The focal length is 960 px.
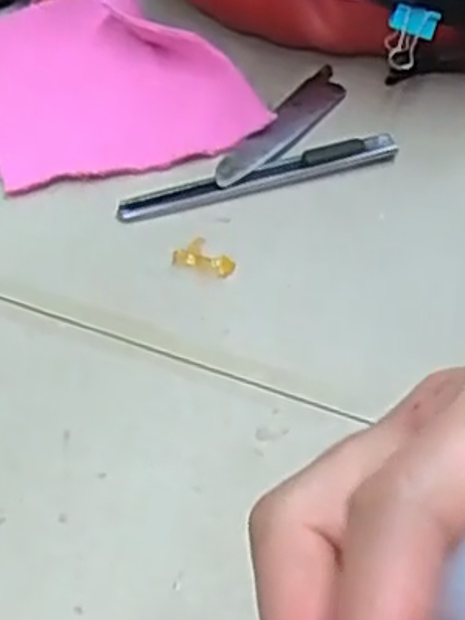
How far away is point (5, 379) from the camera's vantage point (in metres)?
0.342

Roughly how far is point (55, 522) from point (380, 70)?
0.272m

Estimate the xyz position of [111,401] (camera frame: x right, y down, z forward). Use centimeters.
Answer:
(-4.2, 3.2, 33.6)

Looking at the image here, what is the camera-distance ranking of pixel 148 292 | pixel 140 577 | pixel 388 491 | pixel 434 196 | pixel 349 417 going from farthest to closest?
pixel 434 196 > pixel 148 292 > pixel 349 417 > pixel 140 577 > pixel 388 491

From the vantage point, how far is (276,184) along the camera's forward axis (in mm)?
403

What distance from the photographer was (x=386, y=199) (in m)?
0.407

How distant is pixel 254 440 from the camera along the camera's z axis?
0.327 metres

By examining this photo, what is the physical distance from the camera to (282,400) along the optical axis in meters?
0.336

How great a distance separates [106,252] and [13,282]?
38 mm

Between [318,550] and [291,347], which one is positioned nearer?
[318,550]

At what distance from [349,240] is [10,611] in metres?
0.194

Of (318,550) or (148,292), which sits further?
(148,292)

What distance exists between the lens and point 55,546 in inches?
11.79

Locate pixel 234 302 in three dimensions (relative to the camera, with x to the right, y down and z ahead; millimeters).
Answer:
(1, -3, 365)

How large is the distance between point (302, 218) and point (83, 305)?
0.322 ft

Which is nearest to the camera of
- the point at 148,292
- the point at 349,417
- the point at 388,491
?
the point at 388,491

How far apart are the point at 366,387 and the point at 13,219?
15.8 cm

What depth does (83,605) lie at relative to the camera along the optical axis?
286 millimetres

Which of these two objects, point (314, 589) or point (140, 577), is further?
point (140, 577)

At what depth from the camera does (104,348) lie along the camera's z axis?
350 mm

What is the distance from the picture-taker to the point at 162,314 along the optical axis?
1.182 ft

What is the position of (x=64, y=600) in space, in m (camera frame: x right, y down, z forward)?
(-0.050, 0.086, 0.287)

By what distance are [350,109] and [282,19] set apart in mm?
55
